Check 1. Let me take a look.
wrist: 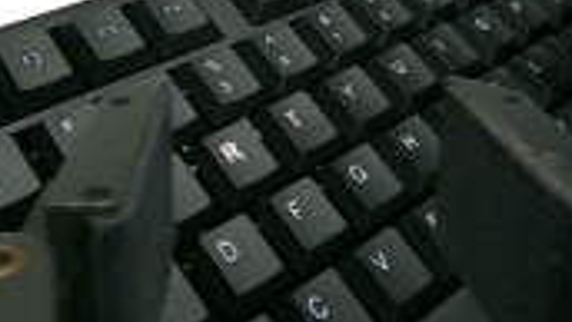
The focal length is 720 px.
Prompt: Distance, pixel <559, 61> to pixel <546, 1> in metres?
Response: 0.025

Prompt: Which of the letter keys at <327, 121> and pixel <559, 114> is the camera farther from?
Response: pixel <559, 114>

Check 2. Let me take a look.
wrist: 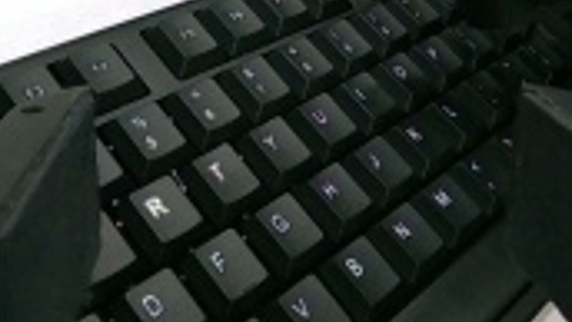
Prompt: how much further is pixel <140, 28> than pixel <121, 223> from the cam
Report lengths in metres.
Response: 0.034

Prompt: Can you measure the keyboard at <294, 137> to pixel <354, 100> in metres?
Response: 0.027

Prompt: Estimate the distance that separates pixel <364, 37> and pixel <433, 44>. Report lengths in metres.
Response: 0.026

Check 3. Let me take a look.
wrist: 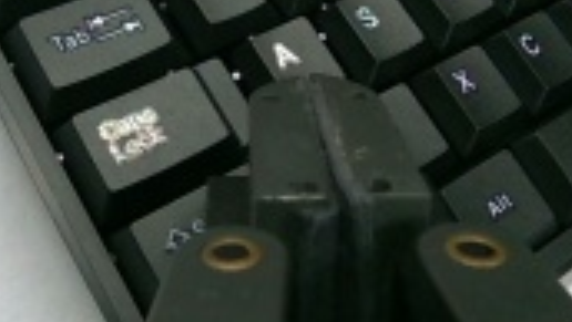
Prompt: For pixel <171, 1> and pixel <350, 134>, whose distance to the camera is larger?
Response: pixel <171, 1>

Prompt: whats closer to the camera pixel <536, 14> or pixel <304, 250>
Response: pixel <304, 250>

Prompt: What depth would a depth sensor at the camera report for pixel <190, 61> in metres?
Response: 0.126

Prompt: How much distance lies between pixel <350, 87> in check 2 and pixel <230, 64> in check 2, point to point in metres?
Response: 0.036

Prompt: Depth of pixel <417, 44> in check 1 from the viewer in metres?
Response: 0.199

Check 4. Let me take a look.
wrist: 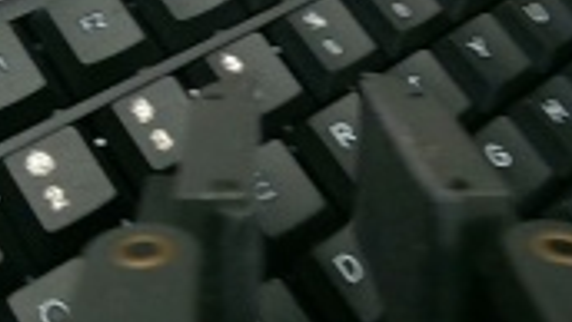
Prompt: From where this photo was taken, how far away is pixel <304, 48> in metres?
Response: 0.133

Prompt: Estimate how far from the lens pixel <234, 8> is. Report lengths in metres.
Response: 0.133

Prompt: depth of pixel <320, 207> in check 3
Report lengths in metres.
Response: 0.075

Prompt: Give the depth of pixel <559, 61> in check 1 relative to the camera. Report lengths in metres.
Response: 0.214

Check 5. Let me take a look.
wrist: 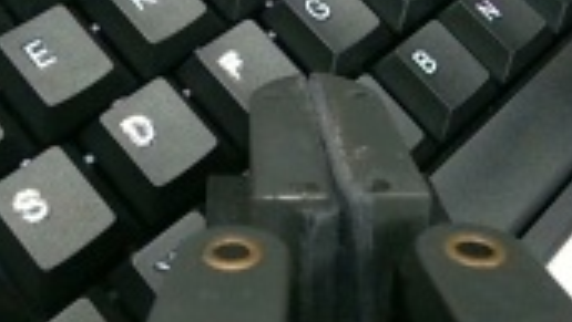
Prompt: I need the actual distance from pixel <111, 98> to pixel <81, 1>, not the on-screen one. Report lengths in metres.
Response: 0.018

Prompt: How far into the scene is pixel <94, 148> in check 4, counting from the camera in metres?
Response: 0.115

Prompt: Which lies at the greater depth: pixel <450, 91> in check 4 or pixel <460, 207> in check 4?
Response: pixel <450, 91> in check 4

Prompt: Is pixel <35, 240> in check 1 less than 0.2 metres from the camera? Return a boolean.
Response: true

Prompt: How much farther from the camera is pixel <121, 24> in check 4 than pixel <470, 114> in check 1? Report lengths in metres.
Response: 0.031

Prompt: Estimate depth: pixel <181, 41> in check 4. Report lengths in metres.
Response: 0.128

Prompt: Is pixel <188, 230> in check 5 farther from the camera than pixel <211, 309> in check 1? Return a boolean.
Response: false

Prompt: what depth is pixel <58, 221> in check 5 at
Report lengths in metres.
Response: 0.097

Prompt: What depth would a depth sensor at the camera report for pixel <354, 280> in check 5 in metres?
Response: 0.078

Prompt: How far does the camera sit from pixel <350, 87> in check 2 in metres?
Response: 0.210

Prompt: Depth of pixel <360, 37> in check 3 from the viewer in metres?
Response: 0.129

